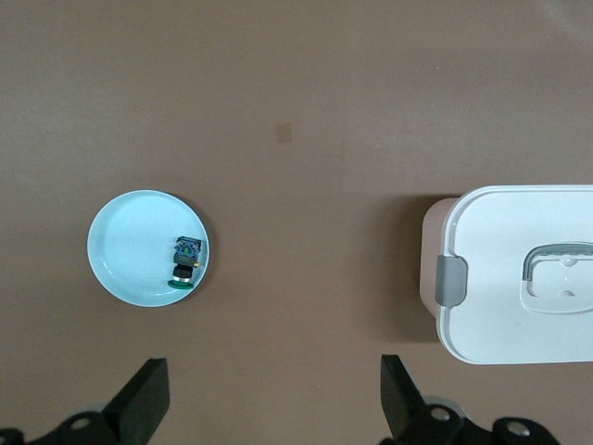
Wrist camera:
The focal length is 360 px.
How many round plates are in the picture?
There is one round plate.

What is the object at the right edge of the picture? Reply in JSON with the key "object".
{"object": "white lidded container"}

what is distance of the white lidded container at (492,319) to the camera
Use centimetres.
approx. 45.8 cm

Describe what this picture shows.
A light blue plate holding a small blue, black and green object sits on a brown surface to the left of a white lidded container, with two dark gripper fingers at the bottom edge.

